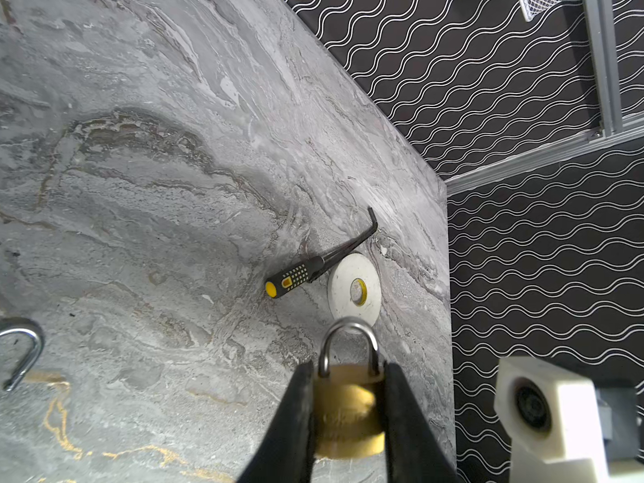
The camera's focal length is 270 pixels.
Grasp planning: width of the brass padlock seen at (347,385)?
2.1 centimetres

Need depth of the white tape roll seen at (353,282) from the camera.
44.8 centimetres

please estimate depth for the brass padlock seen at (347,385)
8.1 centimetres

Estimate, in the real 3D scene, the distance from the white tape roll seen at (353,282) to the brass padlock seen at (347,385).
37.0 centimetres

